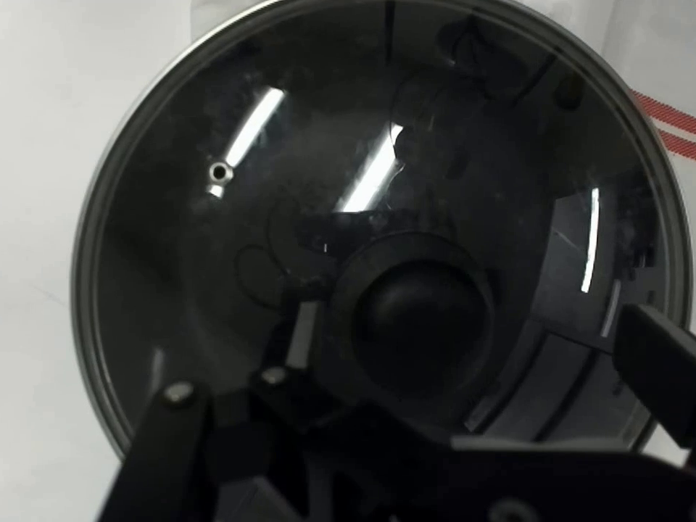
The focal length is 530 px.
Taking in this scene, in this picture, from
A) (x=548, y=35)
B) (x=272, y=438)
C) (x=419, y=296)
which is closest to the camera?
(x=272, y=438)

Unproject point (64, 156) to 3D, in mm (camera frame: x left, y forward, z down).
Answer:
(159, 307, -59)

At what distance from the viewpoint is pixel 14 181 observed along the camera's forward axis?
0.307 m

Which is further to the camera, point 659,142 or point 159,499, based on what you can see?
point 659,142

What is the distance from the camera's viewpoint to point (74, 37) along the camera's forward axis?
0.299 m

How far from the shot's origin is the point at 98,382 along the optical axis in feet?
0.702

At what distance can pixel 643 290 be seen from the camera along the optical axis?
233 millimetres

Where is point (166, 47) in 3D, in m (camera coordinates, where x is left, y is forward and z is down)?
(0.101, 0.302, -0.119)

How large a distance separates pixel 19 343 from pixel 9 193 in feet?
0.285

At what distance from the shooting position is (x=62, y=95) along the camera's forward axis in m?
0.303

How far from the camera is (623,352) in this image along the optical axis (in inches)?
5.94

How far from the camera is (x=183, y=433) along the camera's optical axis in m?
0.099

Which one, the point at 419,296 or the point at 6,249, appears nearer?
the point at 419,296

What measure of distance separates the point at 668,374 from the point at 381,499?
8.7cm

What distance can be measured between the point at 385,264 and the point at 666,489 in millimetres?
110

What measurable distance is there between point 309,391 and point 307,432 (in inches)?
0.55

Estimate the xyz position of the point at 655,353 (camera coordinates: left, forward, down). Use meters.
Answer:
(-0.080, 0.135, 0.024)

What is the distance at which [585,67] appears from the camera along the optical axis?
21.0 centimetres

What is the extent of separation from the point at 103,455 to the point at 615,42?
39.8 cm

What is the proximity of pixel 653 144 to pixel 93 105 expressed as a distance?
11.19 inches

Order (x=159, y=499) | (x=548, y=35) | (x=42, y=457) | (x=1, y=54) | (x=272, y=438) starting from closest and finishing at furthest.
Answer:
(x=159, y=499) < (x=272, y=438) < (x=548, y=35) < (x=1, y=54) < (x=42, y=457)

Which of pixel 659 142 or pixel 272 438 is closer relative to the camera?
pixel 272 438

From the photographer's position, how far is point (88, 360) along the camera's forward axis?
214mm
